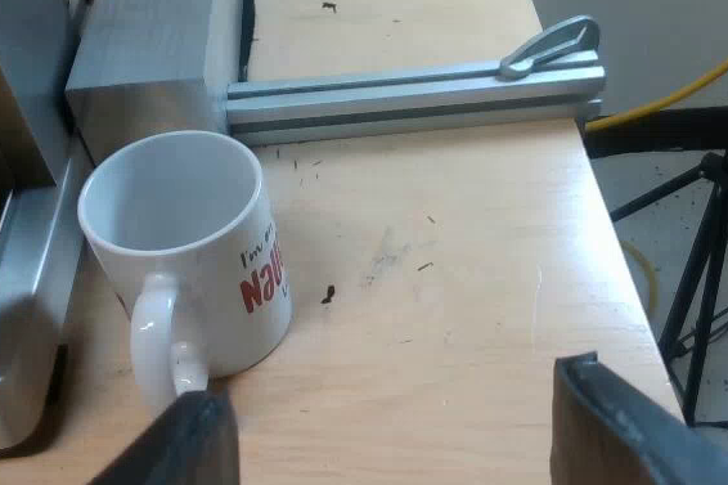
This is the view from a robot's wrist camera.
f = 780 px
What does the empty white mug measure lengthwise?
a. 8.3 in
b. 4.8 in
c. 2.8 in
b
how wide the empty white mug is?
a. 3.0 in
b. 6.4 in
a
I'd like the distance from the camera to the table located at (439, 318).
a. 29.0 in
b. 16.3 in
b
